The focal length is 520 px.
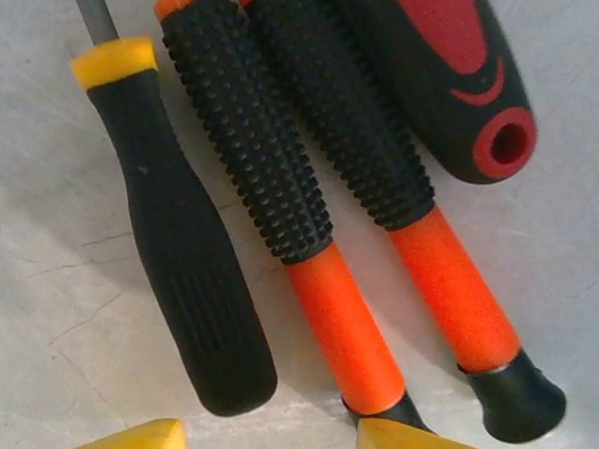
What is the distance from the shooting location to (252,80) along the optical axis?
74 mm

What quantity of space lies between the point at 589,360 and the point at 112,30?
112mm

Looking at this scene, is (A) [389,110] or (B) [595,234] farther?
(B) [595,234]

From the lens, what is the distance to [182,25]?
7.4 centimetres

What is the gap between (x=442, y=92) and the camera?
76 mm

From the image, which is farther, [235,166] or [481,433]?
[481,433]

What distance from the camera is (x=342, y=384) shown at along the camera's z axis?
0.091 meters

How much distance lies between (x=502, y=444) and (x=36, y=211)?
4.19 inches

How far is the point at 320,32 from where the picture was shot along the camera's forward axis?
0.251 feet

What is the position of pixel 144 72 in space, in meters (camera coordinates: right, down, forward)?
(-0.022, -0.021, 0.072)

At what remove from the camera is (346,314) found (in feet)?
0.283

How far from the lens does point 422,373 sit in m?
0.105

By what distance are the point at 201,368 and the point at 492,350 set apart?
52 mm

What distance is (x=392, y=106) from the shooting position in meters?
0.081

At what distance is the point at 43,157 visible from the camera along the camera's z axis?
0.085 meters

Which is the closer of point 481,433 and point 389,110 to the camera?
point 389,110

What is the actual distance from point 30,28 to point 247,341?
60 millimetres

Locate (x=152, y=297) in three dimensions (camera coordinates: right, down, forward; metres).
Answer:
(-0.027, 0.014, 0.093)

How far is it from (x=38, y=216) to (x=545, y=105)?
92 millimetres

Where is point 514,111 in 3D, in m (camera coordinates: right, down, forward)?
(0.032, -0.017, 0.079)

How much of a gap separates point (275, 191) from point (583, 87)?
61mm
